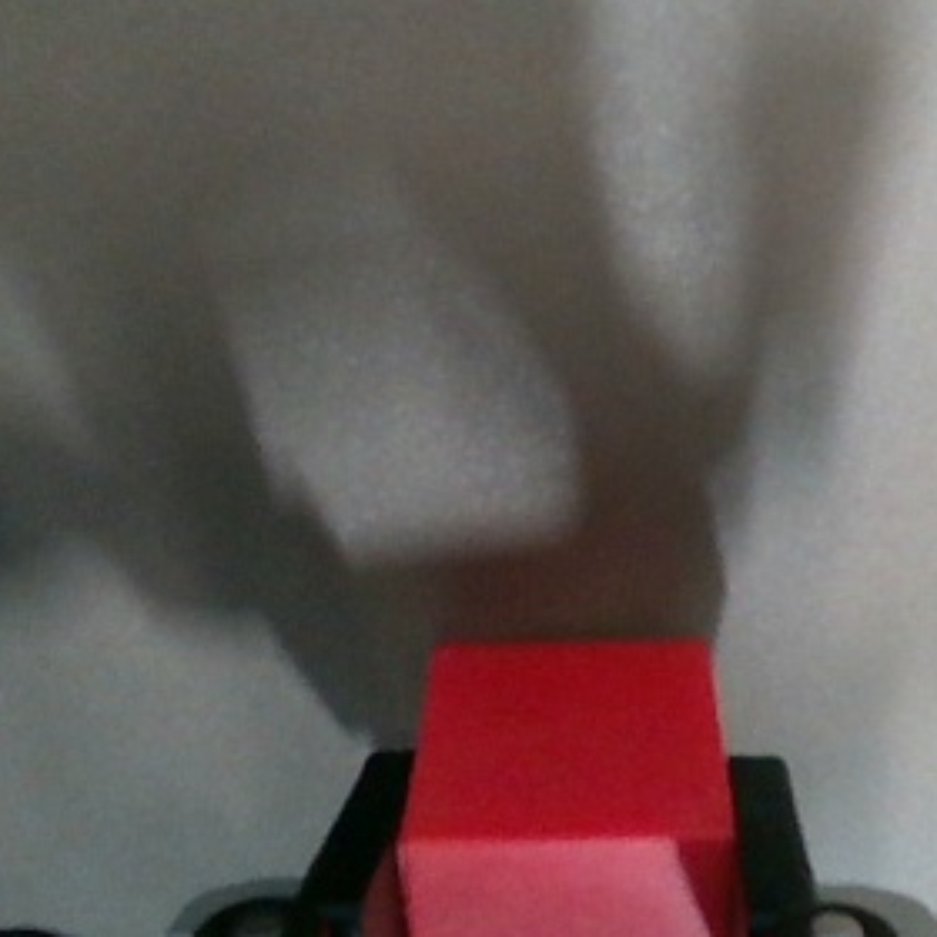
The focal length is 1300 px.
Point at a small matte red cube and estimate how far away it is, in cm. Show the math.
Pixel: (570, 834)
Edges: (399, 859), (734, 848)
Span in pixels = √((734 - 399)² + (859 - 848)²) = 335 px
Real span ≈ 3.5 cm
Distance = focal length · real span / span in pixels = 1300 · 3.5 / 335 = 13.6 cm
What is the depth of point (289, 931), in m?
0.118
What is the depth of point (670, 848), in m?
0.135
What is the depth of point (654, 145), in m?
0.130
